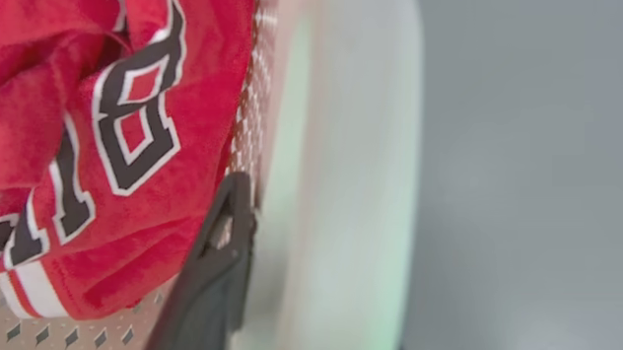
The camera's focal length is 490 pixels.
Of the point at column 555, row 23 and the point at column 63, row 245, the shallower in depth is the point at column 63, row 245.
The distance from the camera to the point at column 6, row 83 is thirteen centimetres.
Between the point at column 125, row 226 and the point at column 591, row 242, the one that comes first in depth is the point at column 125, row 226.
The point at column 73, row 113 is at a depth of fourteen centimetres.
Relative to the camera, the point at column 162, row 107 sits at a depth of fifteen centimetres.
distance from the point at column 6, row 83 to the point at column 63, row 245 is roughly five centimetres
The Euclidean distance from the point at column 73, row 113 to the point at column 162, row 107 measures three centimetres.
